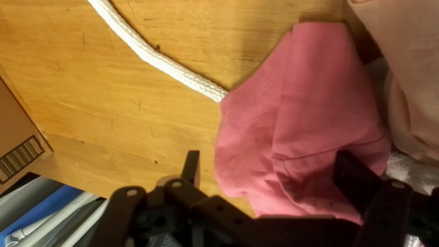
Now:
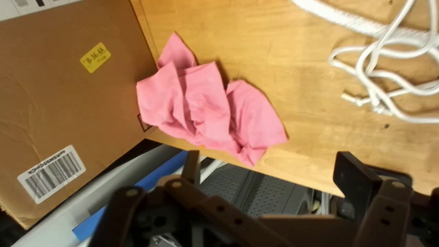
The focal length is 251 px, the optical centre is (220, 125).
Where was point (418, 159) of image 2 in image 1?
hidden
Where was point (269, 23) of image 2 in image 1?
[134, 76]
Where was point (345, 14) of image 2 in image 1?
[210, 84]
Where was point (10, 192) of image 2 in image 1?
out of view
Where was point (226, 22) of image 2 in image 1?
[85, 65]
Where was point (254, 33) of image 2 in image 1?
[120, 83]
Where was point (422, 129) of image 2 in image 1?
hidden
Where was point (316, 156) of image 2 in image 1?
hidden
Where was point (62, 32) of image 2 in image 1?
out of view
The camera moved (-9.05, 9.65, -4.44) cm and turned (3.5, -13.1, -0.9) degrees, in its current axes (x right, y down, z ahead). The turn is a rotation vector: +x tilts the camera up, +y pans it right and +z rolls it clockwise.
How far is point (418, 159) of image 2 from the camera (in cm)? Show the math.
In image 1: hidden, so can't triangulate
Depth by eye ≈ 31.6 cm
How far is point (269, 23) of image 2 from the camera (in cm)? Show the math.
In image 1: (134, 76)
Lens distortion: small
Corrected for the turn = (134, 76) rotated by (-3.5, 13.1, 0.9) degrees = (196, 93)
Disparity in x = 196 - 269 = -73 px
Pixels from centre = 196 - 220 = -24 px
Depth = (focal length * move right - pixels from centre * move ahead) / disparity = (251 * (-9.05) - (-24) * (-4.44)) / (-73) = (-2271.55 - 106.56) / (-73) = -2378.11 / (-73) = 32.6 cm
